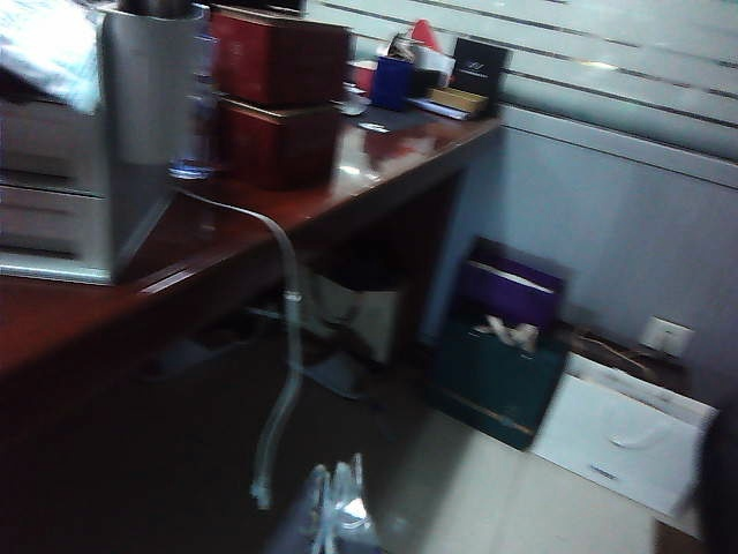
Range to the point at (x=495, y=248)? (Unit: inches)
Looks like 55.0 in.

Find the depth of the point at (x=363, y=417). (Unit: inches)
Around 50.9 in.

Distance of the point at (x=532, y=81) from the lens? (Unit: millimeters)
I'd say 1277 mm.

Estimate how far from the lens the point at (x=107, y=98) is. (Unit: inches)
Its depth is about 13.1 in.

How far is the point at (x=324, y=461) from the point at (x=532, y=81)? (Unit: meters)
The distance is about 1.014 m.

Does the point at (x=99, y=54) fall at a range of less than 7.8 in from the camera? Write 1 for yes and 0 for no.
0

